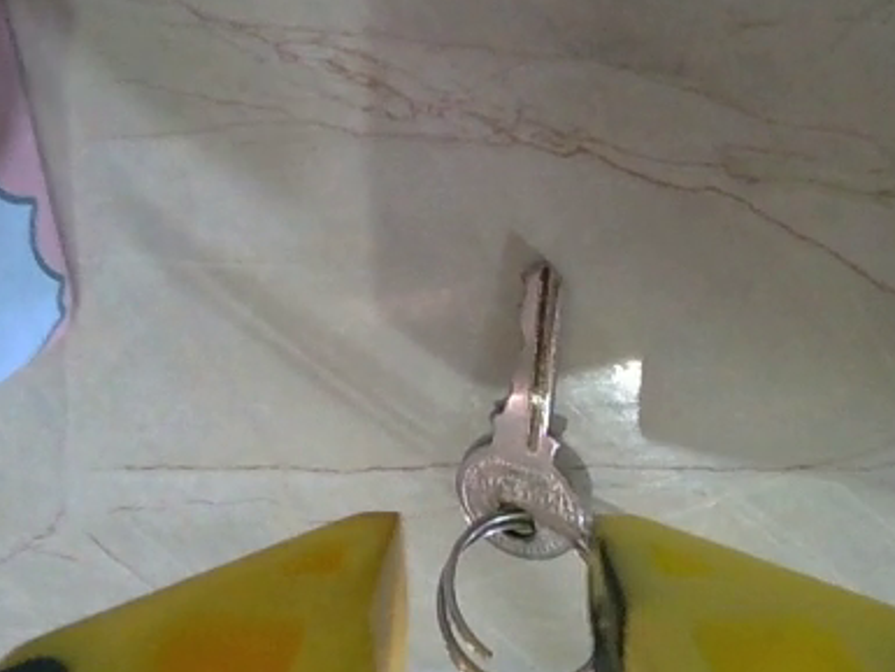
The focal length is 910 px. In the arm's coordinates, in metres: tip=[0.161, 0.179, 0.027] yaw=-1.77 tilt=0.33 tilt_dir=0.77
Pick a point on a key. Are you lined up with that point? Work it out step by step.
Key: pixel (510, 470)
Going straight down, the gripper lands at: (543, 475)
Error right in the image ≈ -0.004 m
Error up in the image ≈ -0.001 m
Image right, in the arm's axes = (cos(yaw), sin(yaw)) = (cos(-1.77), sin(-1.77)) = (-0.198, -0.980)
Image up, in the arm's axes = (-sin(yaw), cos(yaw)) = (0.980, -0.198)
Move = error right * image right + error up * image up = -0.004 * (-0.198, -0.980) + (-0.001) * (0.980, -0.198) = (0.000, 0.004) m
Goal = tip + move = (0.161, 0.179) + (0.000, 0.004) = (0.161, 0.183) m
Length of the move = sqrt(0.000^2 + 0.004^2) = 0.004 m
Lined up (within 0.02 m)? 0.004 < 0.02, so yes
